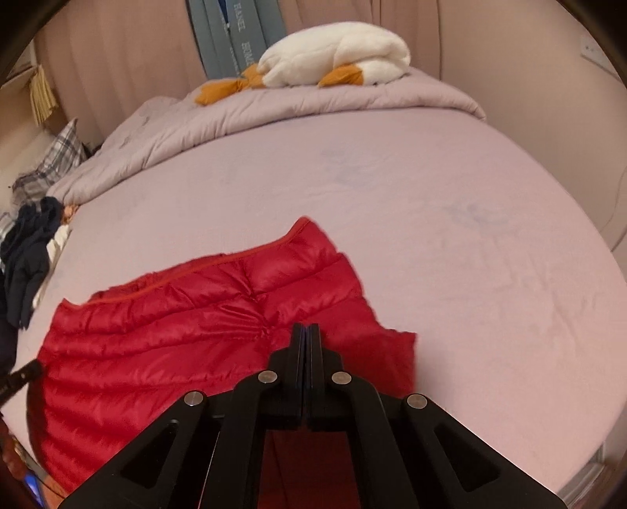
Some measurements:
Question: Work out whether the surface at column 378, row 208 or the surface at column 281, row 182 is the more distant one.
Answer: surface at column 281, row 182

Question: Give me the depth of the surface at column 278, row 182. Use millimetres.
Answer: 361

Question: The surface at column 476, row 264 vs the surface at column 231, row 342: how much deeper into the scene is the first in millimetres?
Answer: 82

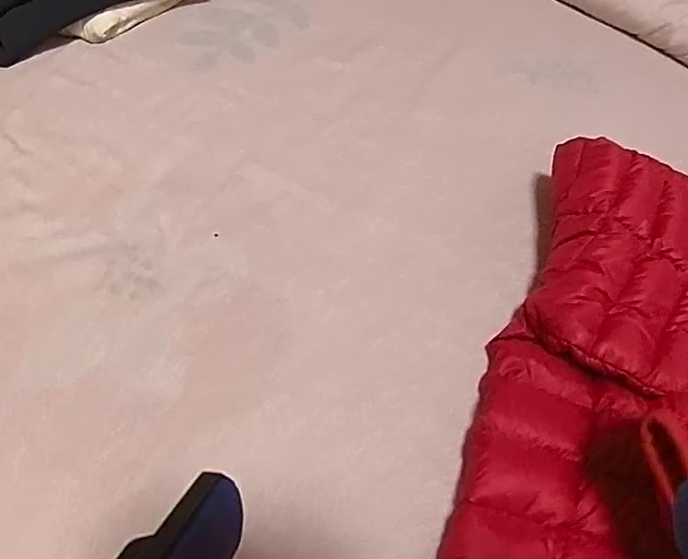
Question: Give me the depth of the surface at column 651, row 543. Use millimetres.
Answer: 204

Question: The surface at column 405, row 264 vs the surface at column 100, row 476: how much deeper into the scene is the first in millimetres?
Answer: 96

